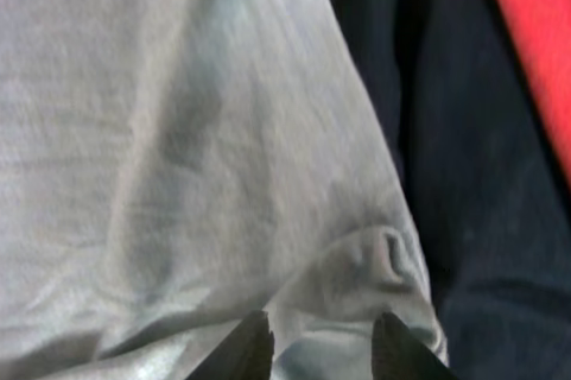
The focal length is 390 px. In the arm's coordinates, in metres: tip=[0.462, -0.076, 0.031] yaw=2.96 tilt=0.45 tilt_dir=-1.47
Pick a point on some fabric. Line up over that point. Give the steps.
Fabric: at (175, 197)
Going straight down, the gripper lands at: (328, 308)
Offset right in the image ≈ -0.059 m
Offset up in the image ≈ 0.032 m
Image right, in the arm's axes = (cos(yaw), sin(yaw)) = (cos(2.96), sin(2.96)) = (-0.984, 0.181)
Image up, in the arm's axes = (-sin(yaw), cos(yaw)) = (-0.181, -0.984)
Move = offset right · image right + offset up · image up = -0.059 · (-0.984, 0.181) + 0.032 · (-0.181, -0.984) = (0.052, -0.042) m
Target = tip + move = (0.462, -0.076) + (0.052, -0.042) = (0.514, -0.118) m
Length of the move = √(0.052² + (-0.042)²) = 0.067 m
Already lined up (within 0.02 m)? 0.067 ≥ 0.02, so no
